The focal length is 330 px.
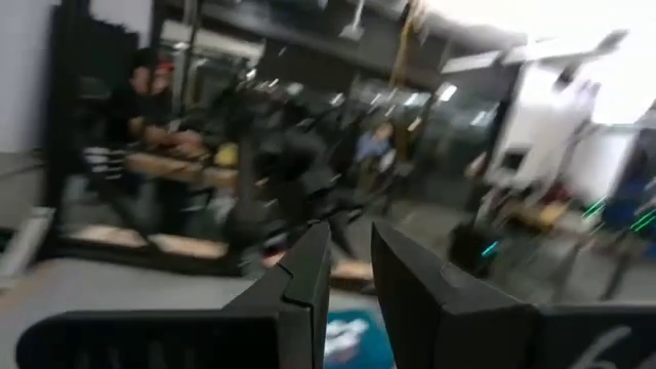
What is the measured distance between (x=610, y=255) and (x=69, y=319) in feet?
11.638

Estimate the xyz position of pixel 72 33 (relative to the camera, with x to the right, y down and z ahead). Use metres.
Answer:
(-0.421, -0.245, 0.545)

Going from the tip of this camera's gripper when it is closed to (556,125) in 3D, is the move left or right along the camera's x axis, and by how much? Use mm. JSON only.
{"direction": "right", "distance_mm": 2062}

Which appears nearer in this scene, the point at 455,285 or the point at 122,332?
the point at 122,332

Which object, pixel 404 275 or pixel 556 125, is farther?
pixel 556 125

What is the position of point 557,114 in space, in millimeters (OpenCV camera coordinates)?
(2084, -600, 2968)

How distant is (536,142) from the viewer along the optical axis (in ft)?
9.794

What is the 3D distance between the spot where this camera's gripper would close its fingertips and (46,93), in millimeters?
683

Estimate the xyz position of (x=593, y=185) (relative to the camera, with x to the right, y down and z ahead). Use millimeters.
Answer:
(2313, 37, 2837)

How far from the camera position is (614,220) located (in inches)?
105.75

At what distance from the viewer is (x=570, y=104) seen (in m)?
2.954

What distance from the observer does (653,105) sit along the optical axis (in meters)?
2.795

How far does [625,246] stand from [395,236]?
3.501 meters

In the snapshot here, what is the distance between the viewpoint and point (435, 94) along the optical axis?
10.904 ft

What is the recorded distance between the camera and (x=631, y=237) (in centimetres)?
262.0

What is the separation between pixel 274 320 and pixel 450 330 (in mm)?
33

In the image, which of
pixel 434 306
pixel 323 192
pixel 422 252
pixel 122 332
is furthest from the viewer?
pixel 323 192

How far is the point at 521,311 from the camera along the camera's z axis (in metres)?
0.038

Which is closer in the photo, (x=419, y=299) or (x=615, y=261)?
(x=419, y=299)

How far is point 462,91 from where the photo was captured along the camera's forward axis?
3.296 m

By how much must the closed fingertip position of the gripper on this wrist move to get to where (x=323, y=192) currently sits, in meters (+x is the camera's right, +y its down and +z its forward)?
(-0.015, 0.000, 0.439)

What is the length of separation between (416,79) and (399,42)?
40.4 cm

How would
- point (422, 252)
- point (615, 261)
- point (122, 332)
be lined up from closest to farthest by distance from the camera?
point (122, 332) < point (422, 252) < point (615, 261)

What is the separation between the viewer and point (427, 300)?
0.062 m

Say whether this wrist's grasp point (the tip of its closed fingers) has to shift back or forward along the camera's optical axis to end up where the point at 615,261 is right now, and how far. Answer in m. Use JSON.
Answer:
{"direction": "forward", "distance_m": 2.512}

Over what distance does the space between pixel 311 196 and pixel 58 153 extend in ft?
1.520
